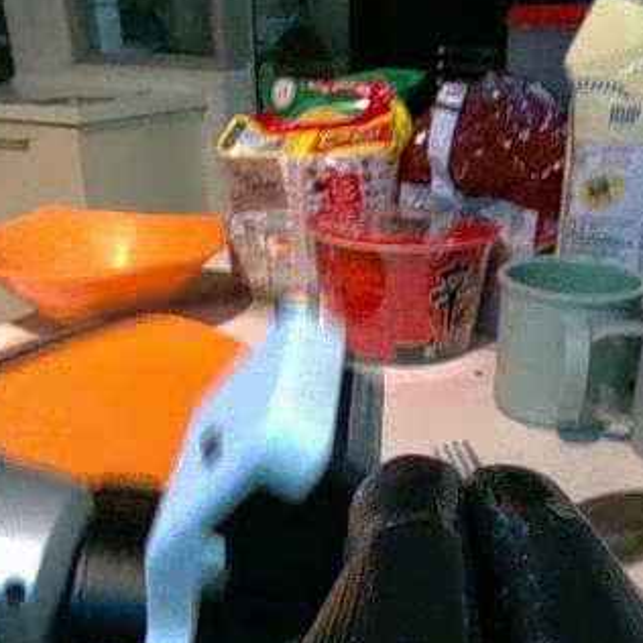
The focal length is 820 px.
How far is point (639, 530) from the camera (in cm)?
34.8
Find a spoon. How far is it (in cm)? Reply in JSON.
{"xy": [633, 519], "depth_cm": 35.7}
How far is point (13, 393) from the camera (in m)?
0.466
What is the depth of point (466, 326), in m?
0.547
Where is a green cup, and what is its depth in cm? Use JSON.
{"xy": [566, 348], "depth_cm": 40.9}
